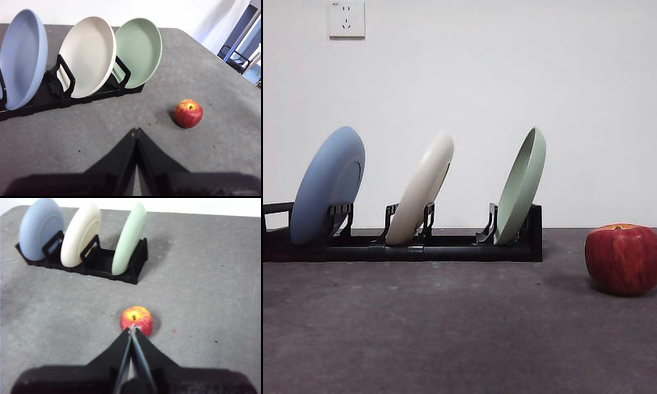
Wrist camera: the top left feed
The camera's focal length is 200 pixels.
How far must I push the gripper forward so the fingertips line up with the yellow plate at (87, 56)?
408 mm
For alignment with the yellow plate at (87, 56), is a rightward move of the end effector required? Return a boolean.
false
